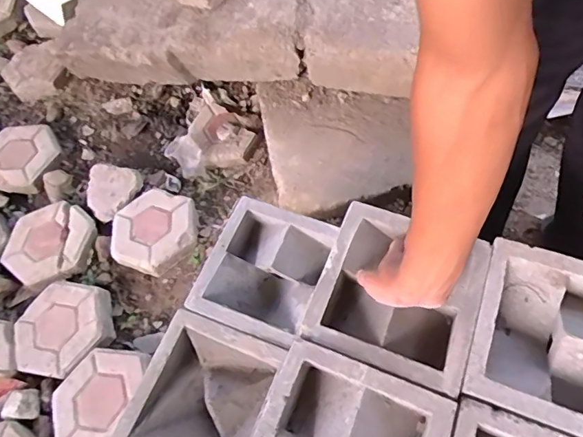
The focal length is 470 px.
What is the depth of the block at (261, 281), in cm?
75.5
